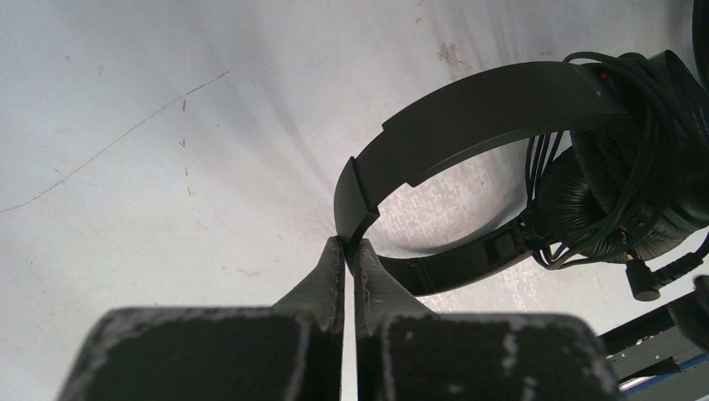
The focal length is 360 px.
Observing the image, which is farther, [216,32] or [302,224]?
[302,224]

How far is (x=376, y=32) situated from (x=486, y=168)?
0.102 m

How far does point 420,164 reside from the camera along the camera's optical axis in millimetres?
104

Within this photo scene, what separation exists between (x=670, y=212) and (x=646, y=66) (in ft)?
0.163

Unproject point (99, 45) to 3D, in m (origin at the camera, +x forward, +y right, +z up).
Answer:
(0.160, -0.116, 0.070)

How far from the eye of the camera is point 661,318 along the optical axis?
307 millimetres

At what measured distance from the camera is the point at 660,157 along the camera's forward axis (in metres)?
0.115

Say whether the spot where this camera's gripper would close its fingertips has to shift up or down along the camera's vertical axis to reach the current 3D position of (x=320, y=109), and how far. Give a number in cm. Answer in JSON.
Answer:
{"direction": "up", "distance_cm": 6.6}

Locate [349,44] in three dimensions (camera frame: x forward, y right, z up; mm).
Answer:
(178, -4, 78)

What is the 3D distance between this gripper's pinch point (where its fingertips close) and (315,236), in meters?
0.072

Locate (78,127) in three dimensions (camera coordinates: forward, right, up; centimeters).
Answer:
(17.2, -13.5, 3.6)

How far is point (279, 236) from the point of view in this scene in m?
0.214

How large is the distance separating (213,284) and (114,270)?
55 millimetres

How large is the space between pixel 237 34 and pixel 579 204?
7.25 inches

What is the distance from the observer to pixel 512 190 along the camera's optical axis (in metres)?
0.228

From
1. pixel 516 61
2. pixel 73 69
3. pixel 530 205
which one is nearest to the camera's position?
pixel 73 69

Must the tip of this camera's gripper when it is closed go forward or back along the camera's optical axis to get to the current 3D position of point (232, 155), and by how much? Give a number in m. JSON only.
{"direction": "forward", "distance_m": 0.041}

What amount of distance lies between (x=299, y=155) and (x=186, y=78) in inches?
2.60

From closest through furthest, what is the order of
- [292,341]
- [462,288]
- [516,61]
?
1. [292,341]
2. [516,61]
3. [462,288]

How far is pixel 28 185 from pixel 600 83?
0.254 metres

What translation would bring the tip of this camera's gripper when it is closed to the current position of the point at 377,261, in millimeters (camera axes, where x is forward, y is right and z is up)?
(-35, 9, -2)

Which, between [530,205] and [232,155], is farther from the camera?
[530,205]

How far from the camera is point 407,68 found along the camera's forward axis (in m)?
0.187

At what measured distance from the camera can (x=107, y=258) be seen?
20.2cm

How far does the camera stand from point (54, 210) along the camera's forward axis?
0.187m

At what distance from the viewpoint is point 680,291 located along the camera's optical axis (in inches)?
11.65

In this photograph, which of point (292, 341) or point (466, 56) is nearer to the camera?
point (292, 341)
